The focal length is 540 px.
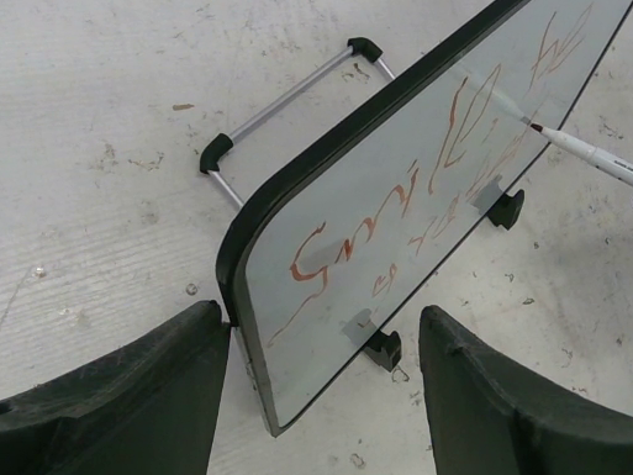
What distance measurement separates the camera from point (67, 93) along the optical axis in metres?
0.303

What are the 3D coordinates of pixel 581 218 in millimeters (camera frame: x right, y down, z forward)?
(217, -15, 426)

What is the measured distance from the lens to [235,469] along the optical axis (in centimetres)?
29.6

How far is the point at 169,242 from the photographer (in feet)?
1.008

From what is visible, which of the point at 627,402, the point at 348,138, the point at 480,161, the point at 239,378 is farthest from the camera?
the point at 627,402

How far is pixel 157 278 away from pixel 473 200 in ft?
0.591

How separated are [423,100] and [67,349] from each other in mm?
229

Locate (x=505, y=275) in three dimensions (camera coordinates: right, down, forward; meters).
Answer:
(0.140, 0.028, 0.388)

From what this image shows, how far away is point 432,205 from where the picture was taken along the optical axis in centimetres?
22.0

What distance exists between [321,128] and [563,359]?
0.249 m

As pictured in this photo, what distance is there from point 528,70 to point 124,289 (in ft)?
0.746

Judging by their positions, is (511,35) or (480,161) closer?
(511,35)

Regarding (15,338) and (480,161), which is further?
(15,338)

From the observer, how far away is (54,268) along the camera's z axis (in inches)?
11.19

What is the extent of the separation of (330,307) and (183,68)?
0.662 ft

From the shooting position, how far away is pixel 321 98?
36.0cm

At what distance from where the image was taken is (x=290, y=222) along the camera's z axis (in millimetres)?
125

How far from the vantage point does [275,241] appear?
125 millimetres

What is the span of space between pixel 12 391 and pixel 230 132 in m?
0.184

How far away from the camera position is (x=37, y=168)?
0.290m

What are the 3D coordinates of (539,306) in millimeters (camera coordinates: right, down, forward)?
(168, 52, 393)

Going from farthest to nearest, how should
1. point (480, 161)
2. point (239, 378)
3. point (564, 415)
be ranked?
1. point (239, 378)
2. point (480, 161)
3. point (564, 415)

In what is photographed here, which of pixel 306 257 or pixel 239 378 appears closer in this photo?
pixel 306 257
